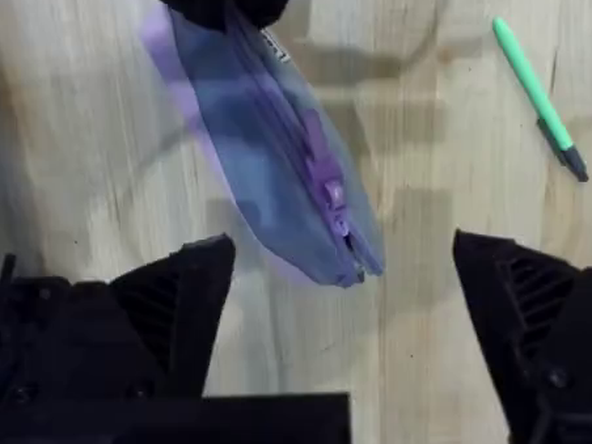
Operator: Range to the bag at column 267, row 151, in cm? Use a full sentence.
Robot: From the viewpoint of this photo, the bag at column 267, row 151 is 27.6 centimetres away.
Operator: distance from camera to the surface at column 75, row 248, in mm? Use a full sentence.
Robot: In this image, the depth of the surface at column 75, row 248 is roughly 387 millimetres.
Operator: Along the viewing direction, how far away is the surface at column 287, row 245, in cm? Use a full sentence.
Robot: Relative to the camera, the surface at column 287, row 245 sits at a depth of 29.5 centimetres.
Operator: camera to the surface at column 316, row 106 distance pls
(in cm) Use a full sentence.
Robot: The surface at column 316, row 106 sits 26.9 centimetres from the camera.
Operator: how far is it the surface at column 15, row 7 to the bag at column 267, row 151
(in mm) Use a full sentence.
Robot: The surface at column 15, row 7 and the bag at column 267, row 151 sit about 208 millimetres from each other.
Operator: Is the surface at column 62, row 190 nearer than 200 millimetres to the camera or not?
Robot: nope
